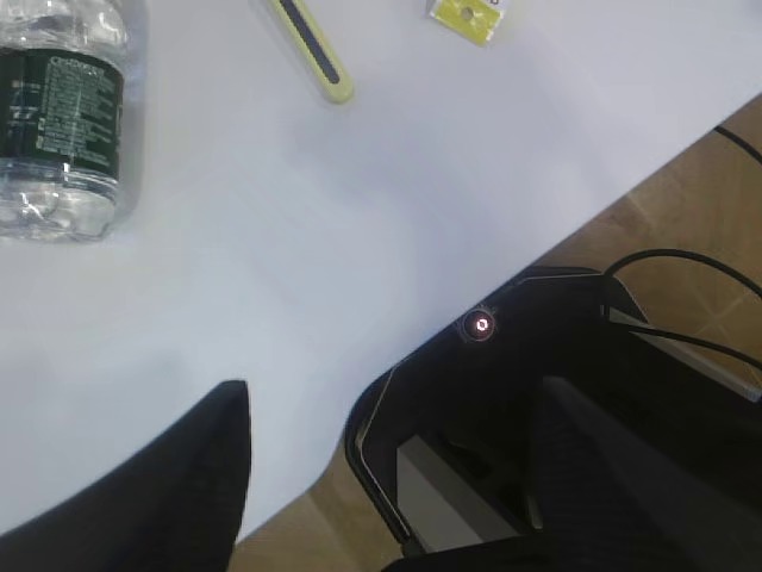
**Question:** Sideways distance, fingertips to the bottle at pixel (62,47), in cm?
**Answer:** 14.9 centimeters left

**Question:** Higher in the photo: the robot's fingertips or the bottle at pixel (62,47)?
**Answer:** the bottle at pixel (62,47)

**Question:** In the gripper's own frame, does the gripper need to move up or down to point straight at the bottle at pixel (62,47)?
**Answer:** up

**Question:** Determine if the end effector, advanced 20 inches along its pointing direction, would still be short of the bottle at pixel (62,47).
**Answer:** no

